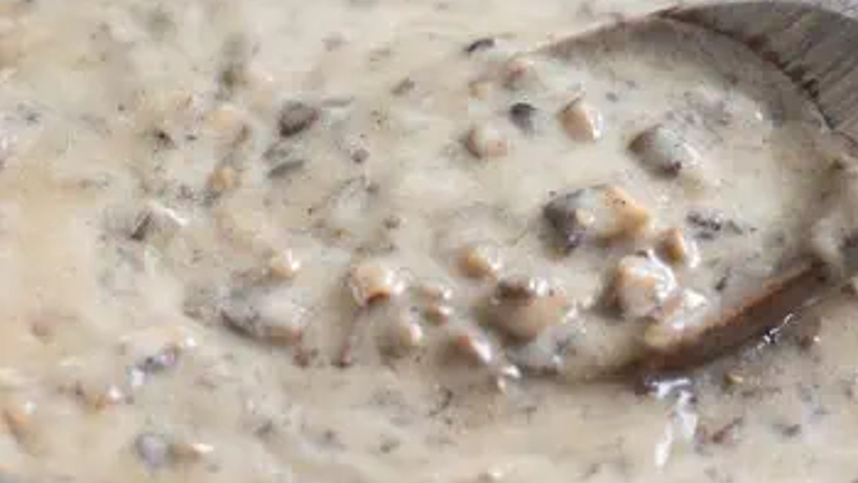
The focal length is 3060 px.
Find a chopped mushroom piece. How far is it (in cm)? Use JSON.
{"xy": [525, 307], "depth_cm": 46.4}
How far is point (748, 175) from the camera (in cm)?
49.1
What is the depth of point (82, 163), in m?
0.49
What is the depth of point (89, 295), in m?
0.47
